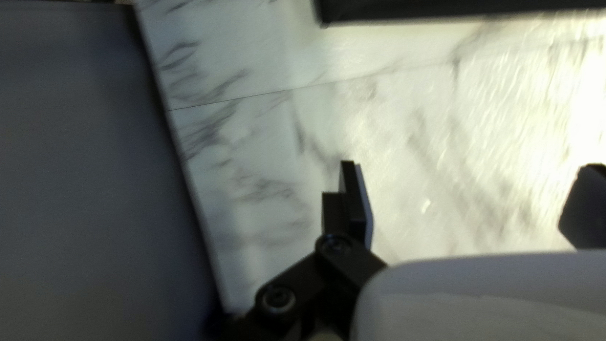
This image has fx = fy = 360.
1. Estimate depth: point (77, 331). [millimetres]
351
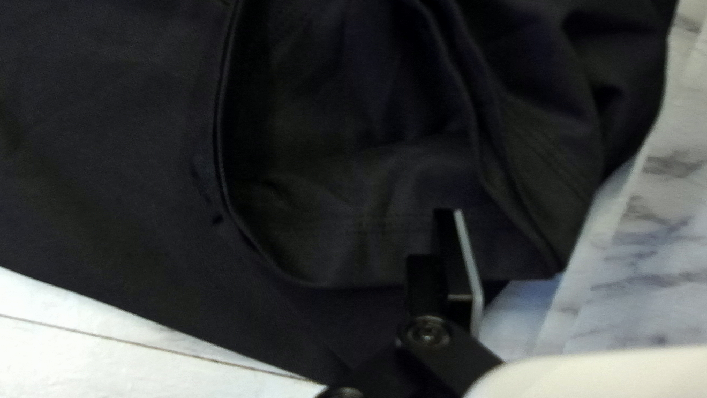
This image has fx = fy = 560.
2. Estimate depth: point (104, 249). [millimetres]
222
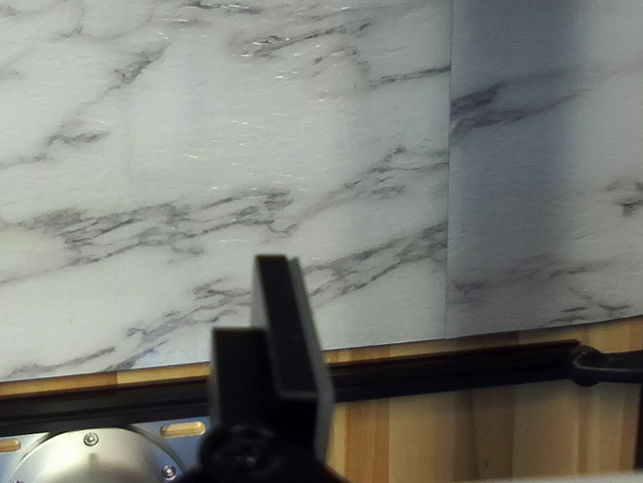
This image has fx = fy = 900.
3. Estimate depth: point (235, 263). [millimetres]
554
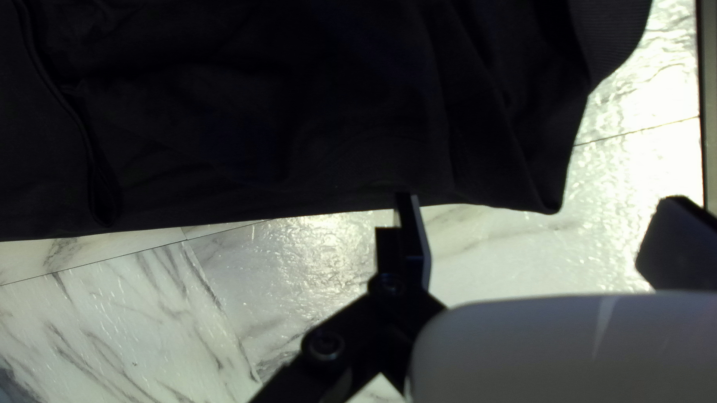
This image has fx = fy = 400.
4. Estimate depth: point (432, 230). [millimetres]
245
